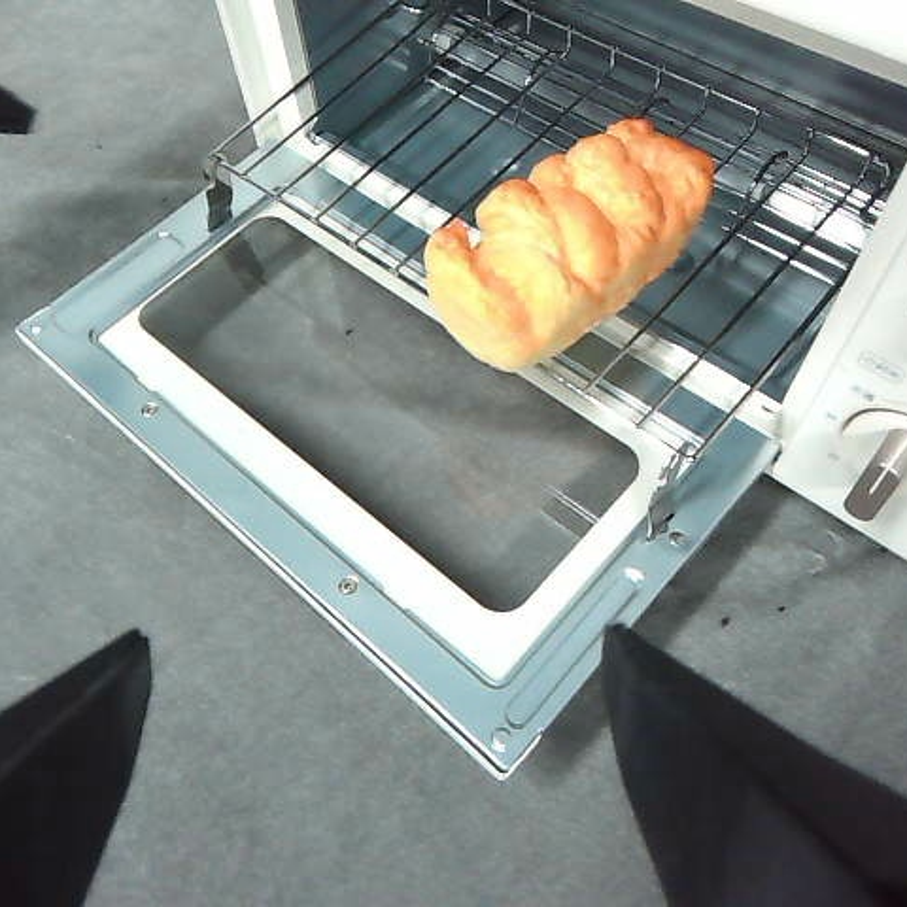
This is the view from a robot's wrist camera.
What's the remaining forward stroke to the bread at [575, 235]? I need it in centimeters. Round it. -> 19 cm
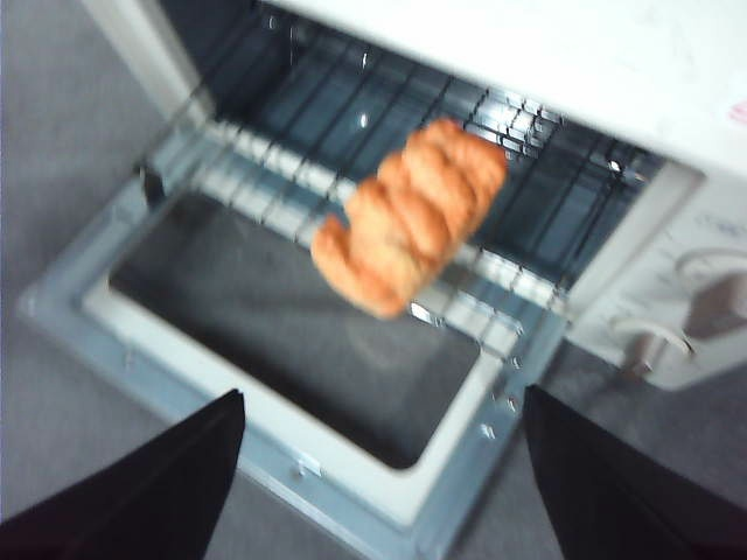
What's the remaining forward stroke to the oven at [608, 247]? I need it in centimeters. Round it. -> 10 cm
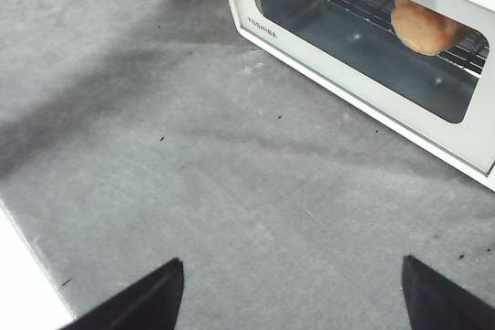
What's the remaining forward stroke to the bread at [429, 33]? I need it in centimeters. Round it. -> 20 cm
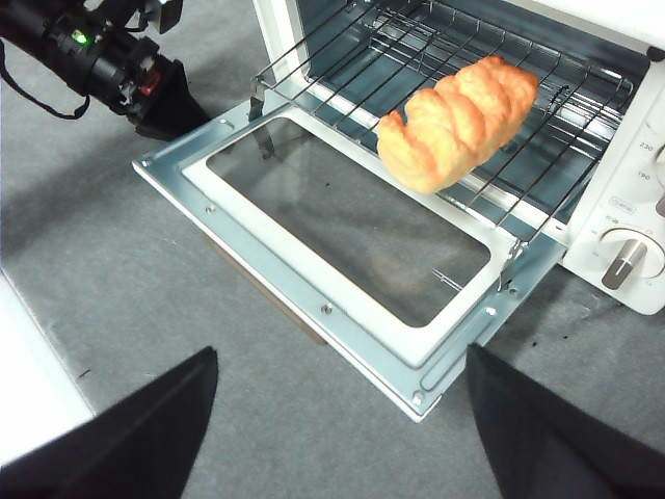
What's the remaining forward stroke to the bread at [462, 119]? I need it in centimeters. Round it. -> 19 cm
